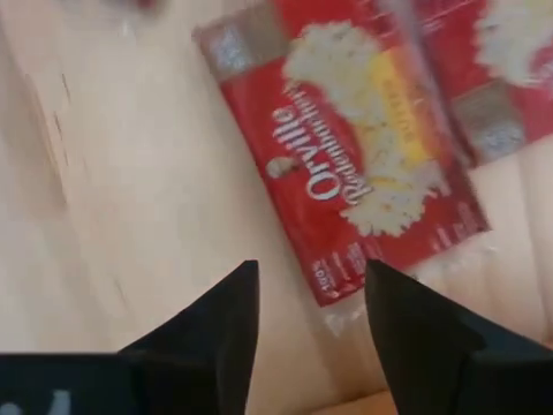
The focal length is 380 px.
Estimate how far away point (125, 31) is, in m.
0.200
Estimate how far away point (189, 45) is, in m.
0.203
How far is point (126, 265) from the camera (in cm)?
21.3
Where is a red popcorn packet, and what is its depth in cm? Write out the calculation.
Location: (315, 61)
Edge pixels: (258, 169), (434, 88)
Size in the image = sqrt((434 - 258)**2 + (169 - 88)**2) = 194 px
Real size ~ 10.5 cm
Distance = focal length * real size / size in the image = 380 * 10.5 / 194 = 20.6 cm
